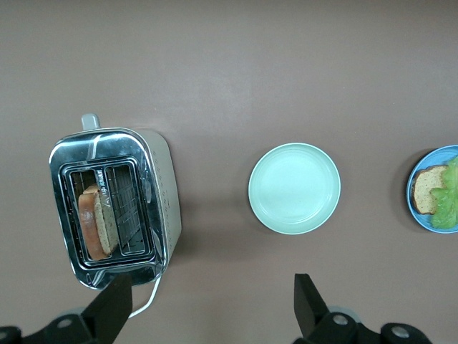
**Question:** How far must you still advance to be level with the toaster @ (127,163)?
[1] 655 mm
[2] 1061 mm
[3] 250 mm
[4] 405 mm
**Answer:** 3

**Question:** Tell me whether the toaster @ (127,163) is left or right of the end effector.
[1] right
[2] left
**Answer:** 2

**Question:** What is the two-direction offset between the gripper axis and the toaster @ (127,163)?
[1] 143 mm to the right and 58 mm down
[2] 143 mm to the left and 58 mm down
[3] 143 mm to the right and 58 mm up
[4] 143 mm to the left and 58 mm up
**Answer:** 4

